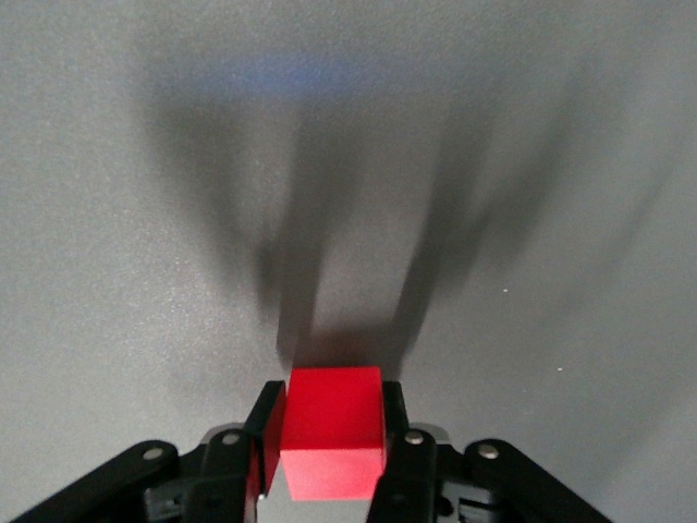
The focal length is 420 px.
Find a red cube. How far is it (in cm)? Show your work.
Position in the image: (332, 438)
Edge pixels: (333, 368), (333, 499)
Size in pixels = 499 − 368 = 131 px
Physical size ≈ 4.3 cm
Distance = focal length × physical size / size in pixels = 420 × 4.3 / 131 = 13.8 cm
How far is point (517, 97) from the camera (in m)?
0.12
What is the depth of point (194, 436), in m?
0.17
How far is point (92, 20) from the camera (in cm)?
9.9
